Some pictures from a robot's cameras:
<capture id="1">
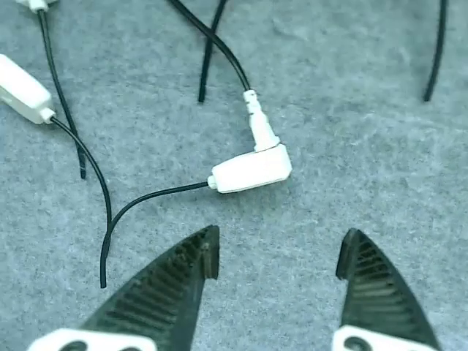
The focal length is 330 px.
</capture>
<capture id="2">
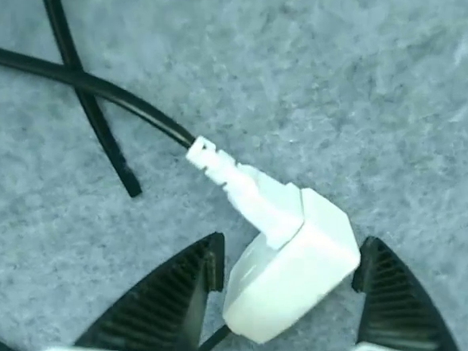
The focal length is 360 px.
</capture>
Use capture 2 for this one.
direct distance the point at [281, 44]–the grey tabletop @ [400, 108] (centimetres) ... 4.3
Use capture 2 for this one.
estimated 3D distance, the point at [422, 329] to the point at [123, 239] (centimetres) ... 10.8
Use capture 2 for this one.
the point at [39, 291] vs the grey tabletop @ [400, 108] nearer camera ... grey tabletop @ [400, 108]
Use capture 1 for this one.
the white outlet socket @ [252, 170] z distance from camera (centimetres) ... 21.9
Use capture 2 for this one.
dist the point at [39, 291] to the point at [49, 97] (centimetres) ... 8.6
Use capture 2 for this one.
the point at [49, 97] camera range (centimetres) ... 12.4
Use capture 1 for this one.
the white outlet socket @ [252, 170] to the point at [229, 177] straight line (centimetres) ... 1.7
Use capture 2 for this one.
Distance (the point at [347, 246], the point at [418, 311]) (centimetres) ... 2.3
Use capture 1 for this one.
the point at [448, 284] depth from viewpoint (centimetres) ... 22.7
